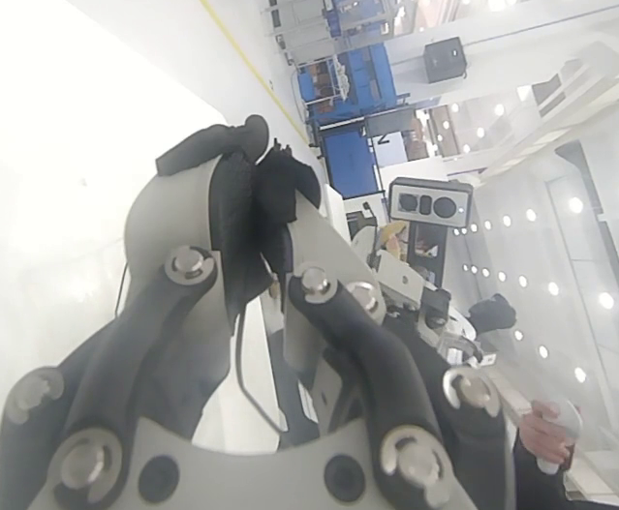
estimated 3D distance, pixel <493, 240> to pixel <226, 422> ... 8.43 m.
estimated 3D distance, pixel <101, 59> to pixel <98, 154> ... 0.11 m.
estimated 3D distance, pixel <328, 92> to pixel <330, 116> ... 0.36 m.
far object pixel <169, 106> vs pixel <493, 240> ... Pixel <493, 240>.
